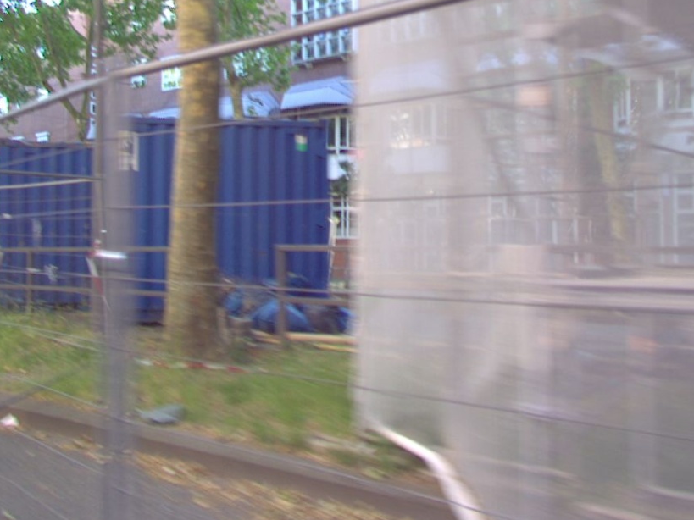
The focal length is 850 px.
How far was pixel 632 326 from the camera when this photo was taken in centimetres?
294

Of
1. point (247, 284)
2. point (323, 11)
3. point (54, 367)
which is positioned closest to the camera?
point (323, 11)

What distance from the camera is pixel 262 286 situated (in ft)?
36.2

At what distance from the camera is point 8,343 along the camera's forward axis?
9847 millimetres

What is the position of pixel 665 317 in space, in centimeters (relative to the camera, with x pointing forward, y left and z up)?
(286, -107, -19)

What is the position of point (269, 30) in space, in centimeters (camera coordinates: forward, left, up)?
(170, 16, 45)

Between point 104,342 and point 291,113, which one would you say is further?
point 104,342

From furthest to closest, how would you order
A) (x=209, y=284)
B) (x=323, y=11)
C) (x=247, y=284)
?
1. (x=247, y=284)
2. (x=209, y=284)
3. (x=323, y=11)

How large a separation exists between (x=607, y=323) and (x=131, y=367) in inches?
277

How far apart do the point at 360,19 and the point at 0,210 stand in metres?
12.1

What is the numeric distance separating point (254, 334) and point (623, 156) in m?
6.79

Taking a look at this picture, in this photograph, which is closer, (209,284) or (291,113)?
(291,113)

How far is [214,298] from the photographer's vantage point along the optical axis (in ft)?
27.0

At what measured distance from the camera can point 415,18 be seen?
5.38 ft

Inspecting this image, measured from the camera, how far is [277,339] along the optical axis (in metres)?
8.26

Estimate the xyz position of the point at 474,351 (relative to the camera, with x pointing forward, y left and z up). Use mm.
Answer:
(11767, -1756, -1229)

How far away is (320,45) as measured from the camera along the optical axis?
170 cm

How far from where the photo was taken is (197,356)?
8.07m

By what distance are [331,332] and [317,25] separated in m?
7.71

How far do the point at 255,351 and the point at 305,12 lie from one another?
24.8ft

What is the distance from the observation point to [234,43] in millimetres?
1931

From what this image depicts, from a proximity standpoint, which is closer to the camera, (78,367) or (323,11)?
(323,11)

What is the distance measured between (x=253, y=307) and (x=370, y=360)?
74.9 inches
